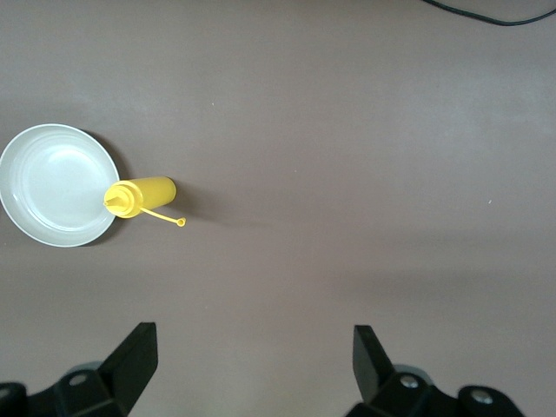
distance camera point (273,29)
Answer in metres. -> I'd estimate 0.515 metres.
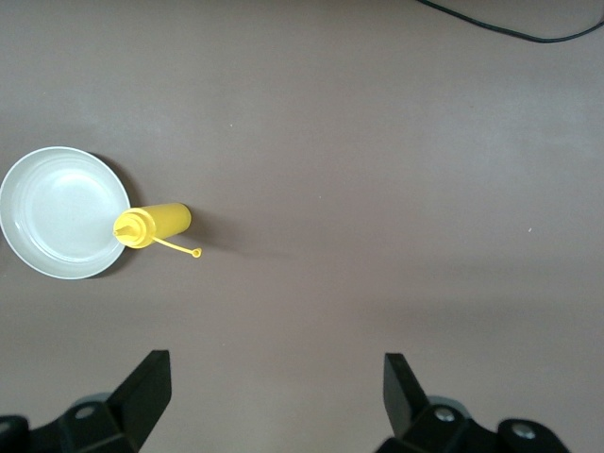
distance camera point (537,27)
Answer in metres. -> I'd estimate 0.517 metres.
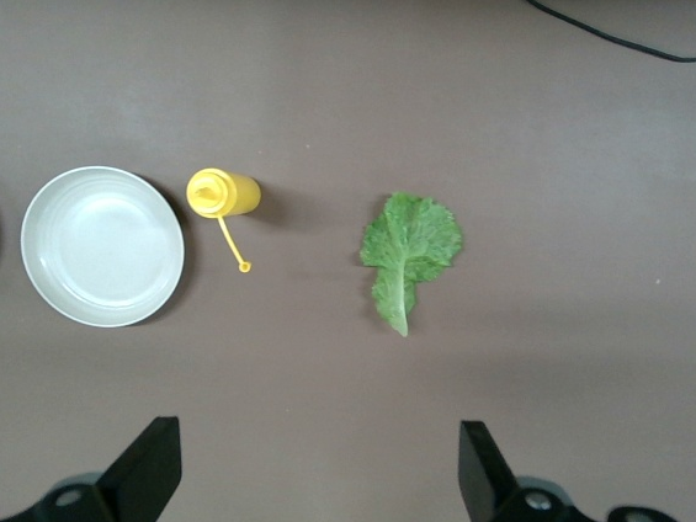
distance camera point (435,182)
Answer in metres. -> I'd estimate 0.593 metres.
